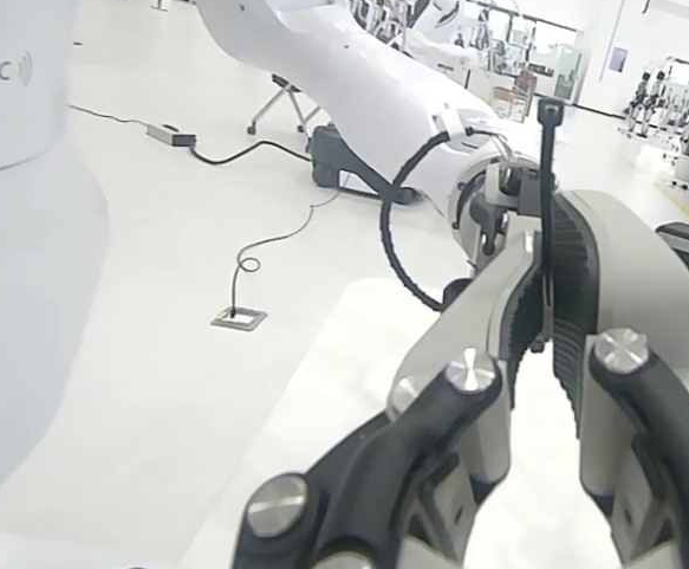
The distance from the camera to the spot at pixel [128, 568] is 29.1 inches.
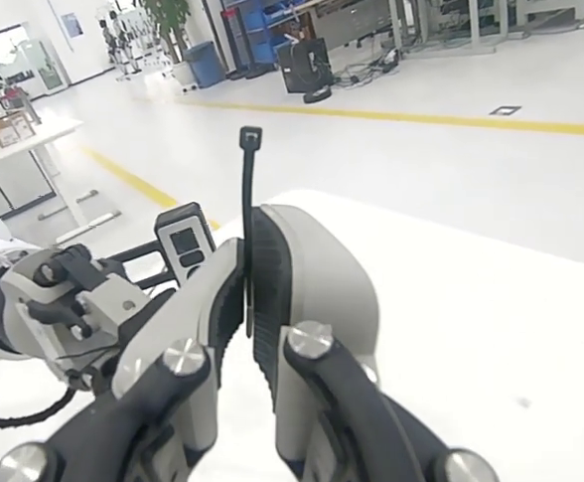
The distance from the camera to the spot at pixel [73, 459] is 2.6 inches.
